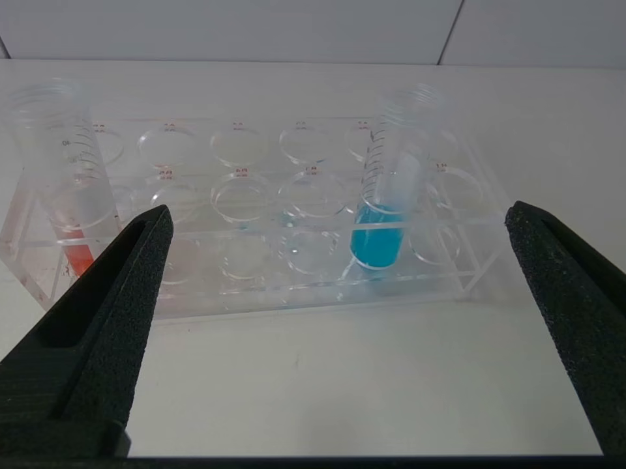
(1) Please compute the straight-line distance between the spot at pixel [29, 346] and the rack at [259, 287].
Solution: About 18.6 centimeters.
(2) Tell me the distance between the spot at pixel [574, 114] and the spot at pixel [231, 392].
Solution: About 41.1 centimeters.
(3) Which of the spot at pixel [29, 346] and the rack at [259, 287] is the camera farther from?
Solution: The rack at [259, 287].
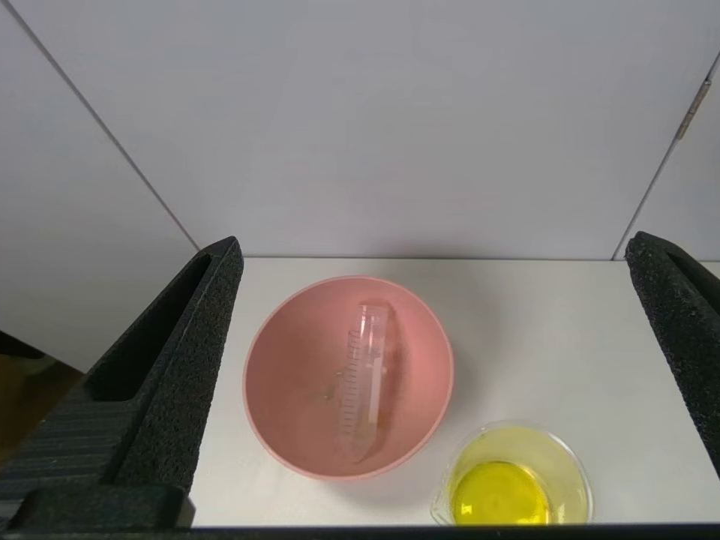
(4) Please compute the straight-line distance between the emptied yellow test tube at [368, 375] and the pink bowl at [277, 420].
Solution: About 8.2 centimeters.
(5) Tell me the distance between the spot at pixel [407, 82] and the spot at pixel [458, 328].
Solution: About 22.2 centimeters.
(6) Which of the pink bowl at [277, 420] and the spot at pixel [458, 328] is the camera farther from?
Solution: The spot at pixel [458, 328].
